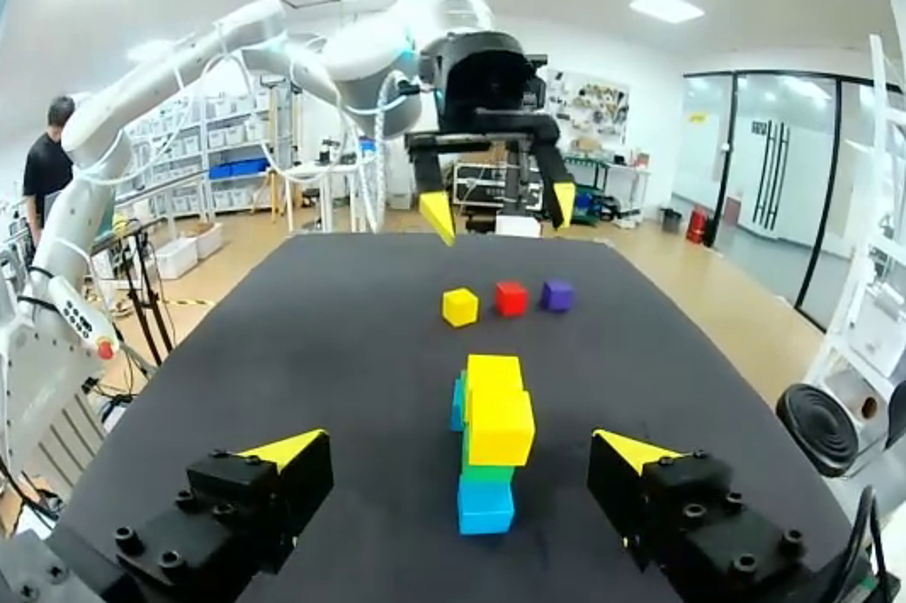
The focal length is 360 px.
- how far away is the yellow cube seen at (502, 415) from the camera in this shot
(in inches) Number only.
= 6.8
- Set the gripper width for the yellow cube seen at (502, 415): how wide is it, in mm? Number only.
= 31
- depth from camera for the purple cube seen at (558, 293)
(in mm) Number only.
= 452
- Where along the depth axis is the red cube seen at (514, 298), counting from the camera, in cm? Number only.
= 43.4
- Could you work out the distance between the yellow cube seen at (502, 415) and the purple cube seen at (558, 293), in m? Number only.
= 0.305
